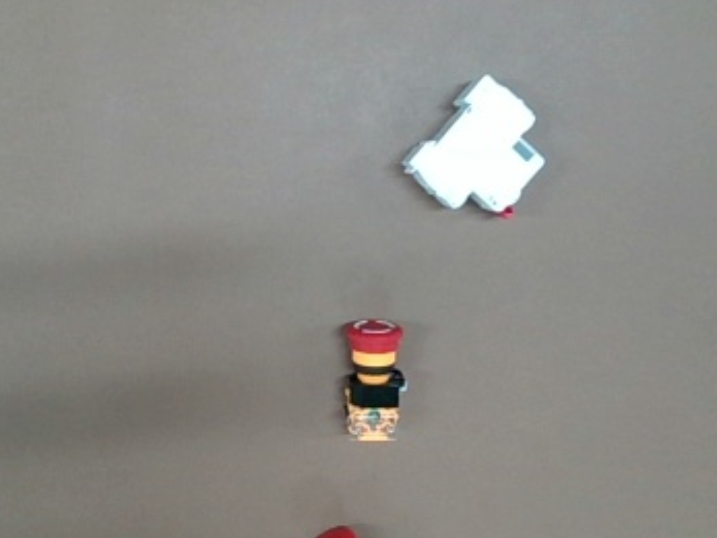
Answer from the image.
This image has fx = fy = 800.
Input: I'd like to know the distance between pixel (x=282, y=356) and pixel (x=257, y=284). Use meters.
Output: 0.05 meters
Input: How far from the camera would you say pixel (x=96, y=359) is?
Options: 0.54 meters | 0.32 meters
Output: 0.54 meters
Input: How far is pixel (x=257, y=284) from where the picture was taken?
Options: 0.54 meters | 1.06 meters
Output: 0.54 meters
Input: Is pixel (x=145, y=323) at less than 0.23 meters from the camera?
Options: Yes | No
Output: No
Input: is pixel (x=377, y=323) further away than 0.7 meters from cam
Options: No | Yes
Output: No
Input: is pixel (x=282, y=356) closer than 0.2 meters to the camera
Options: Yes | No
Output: No
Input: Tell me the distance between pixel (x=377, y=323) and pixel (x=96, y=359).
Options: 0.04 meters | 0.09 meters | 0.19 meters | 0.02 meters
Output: 0.19 meters
